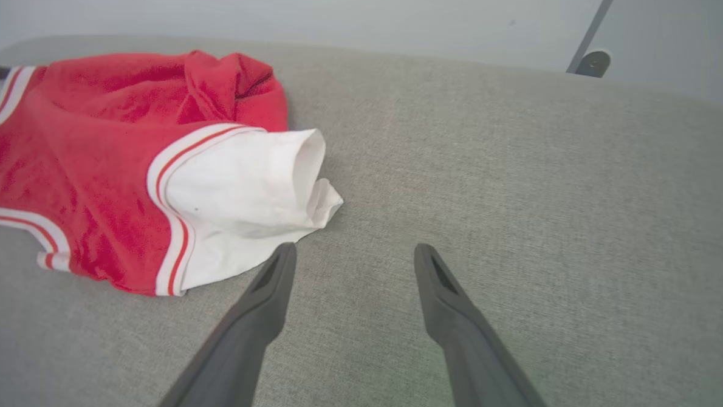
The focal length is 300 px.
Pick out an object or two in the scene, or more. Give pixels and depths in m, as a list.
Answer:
- bare pale wall (327,11): 0.481 m
- slanting metal strut (593,31): 0.450 m

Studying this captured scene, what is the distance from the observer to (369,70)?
30.9 cm

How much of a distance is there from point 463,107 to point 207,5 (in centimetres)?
51.4

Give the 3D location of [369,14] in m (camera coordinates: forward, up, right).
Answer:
(0.474, 0.302, 0.012)

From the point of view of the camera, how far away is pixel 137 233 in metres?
0.201

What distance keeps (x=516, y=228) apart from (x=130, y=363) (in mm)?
264

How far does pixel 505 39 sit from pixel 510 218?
0.386 metres

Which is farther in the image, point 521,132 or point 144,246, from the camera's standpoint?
point 521,132

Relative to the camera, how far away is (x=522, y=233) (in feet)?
0.663

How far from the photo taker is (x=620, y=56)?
0.481 metres

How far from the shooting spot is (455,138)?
247mm

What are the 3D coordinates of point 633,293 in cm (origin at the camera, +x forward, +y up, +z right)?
(18.0, -5.4, 16.3)

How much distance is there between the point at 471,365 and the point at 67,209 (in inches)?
11.86

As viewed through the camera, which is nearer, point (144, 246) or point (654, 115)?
point (144, 246)

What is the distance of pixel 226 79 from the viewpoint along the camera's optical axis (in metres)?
0.231

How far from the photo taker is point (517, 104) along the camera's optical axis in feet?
0.884

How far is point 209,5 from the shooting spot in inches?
20.13
